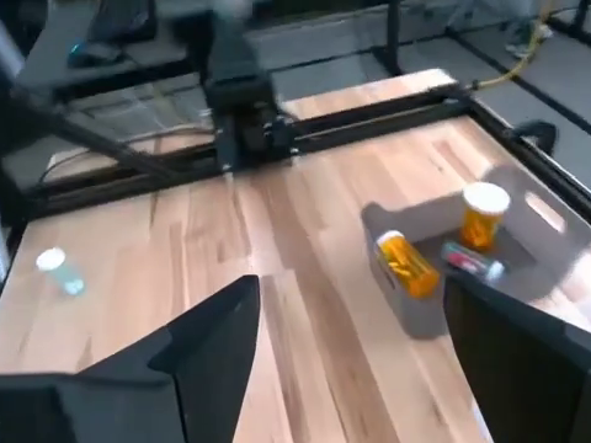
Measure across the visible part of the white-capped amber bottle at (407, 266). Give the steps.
Real size ≈ 8.0 cm
Opposite edges: (379, 237), (431, 291)
Size in pixels = √((431 − 379)² + (291 − 237)²) = 75 px
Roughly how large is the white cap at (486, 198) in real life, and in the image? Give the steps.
Real size ≈ 4.9 cm
Opposite edges: (464, 198), (510, 198)
Size in pixels = 510 − 464 = 46 px
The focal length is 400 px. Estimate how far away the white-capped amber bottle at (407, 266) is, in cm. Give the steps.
Distance from the camera = focal length × real size ÷ size in pixels = 400 × 8.0 ÷ 75 = 42.7 cm
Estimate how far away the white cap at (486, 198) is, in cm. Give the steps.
Distance from the camera = focal length × real size ÷ size in pixels = 400 × 4.9 ÷ 46 = 42.6 cm
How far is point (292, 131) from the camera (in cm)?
65.8
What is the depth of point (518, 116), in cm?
222.6
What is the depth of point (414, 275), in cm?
41.5
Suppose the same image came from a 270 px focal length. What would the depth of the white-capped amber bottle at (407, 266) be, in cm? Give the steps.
Distance from the camera = focal length × real size ÷ size in pixels = 270 × 8.0 ÷ 75 = 28.8 cm
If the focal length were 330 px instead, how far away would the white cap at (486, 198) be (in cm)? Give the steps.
Distance from the camera = focal length × real size ÷ size in pixels = 330 × 4.9 ÷ 46 = 35.2 cm
